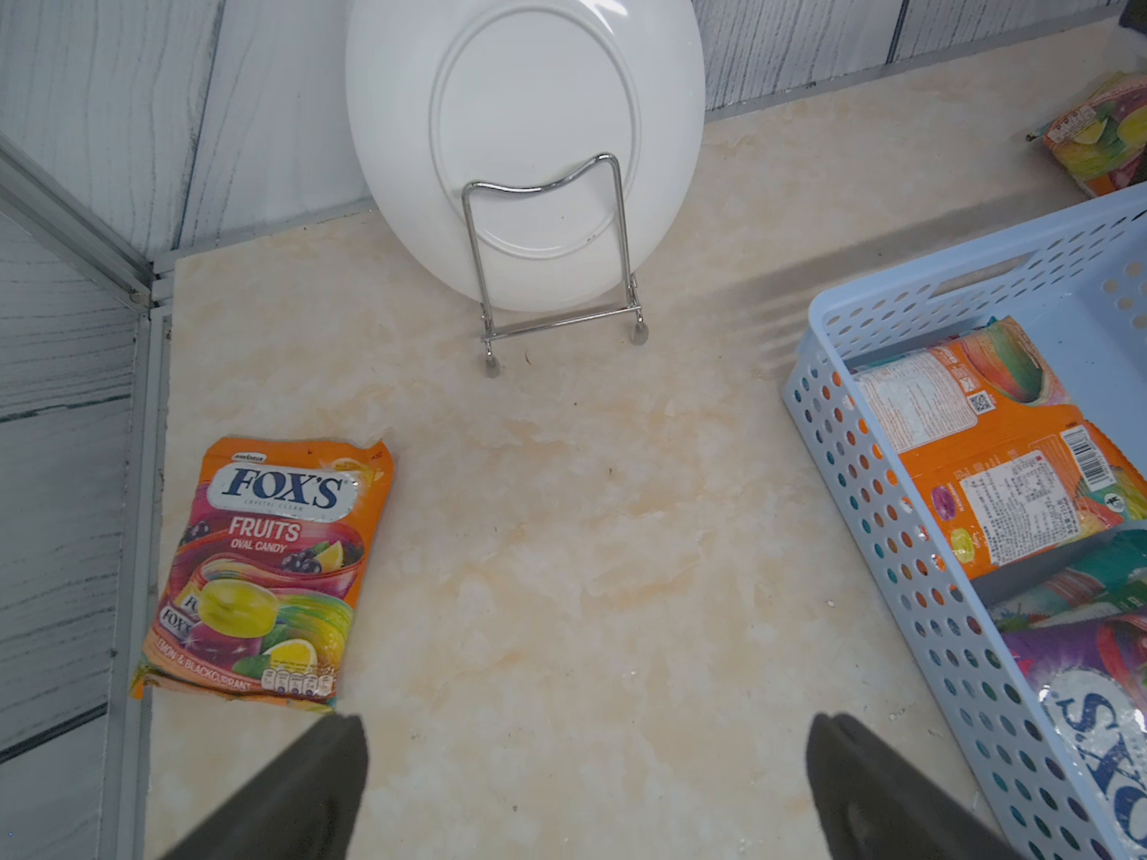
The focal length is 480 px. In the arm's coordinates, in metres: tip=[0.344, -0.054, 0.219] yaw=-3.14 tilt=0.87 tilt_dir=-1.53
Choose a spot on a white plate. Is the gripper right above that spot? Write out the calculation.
White plate: at (494, 90)
Going straight down, the gripper lands at: (588, 691)
Offset right in the picture ≈ -0.040 m
Offset up in the picture ≈ 0.260 m
Picture right, in the arm's axes = (cos(yaw), sin(yaw)) = (cos(-3.14), sin(-3.14)) = (-1.000, -0.002)
Picture up, in the arm's axes = (-sin(yaw), cos(yaw)) = (0.002, -1.000)
Move = offset right × picture right + offset up × picture up = -0.040 × (-1.000, -0.002) + 0.260 × (0.002, -1.000) = (0.041, -0.260) m
Goal = tip + move = (0.344, -0.054) + (0.041, -0.260) = (0.385, -0.314) m
Length of the move = √(0.041² + (-0.260)²) = 0.263 m
Lined up (within 0.02 m)? 0.263 ≥ 0.02, so no
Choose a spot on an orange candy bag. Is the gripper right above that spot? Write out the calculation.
Orange candy bag: at (260, 598)
Going straight down, the gripper lands at: (588, 691)
Offset right in the picture ≈ -0.196 m
Offset up in the picture ≈ 0.048 m
Picture right, in the arm's axes = (cos(yaw), sin(yaw)) = (cos(-3.14), sin(-3.14)) = (-1.000, -0.002)
Picture up, in the arm's axes = (-sin(yaw), cos(yaw)) = (0.002, -1.000)
Move = offset right × picture right + offset up × picture up = -0.196 × (-1.000, -0.002) + 0.048 × (0.002, -1.000) = (0.196, -0.048) m
Goal = tip + move = (0.344, -0.054) + (0.196, -0.048) = (0.540, -0.102) m
Length of the move = √(0.196² + (-0.048)²) = 0.202 m
Lined up (within 0.02 m)? 0.202 ≥ 0.02, so no
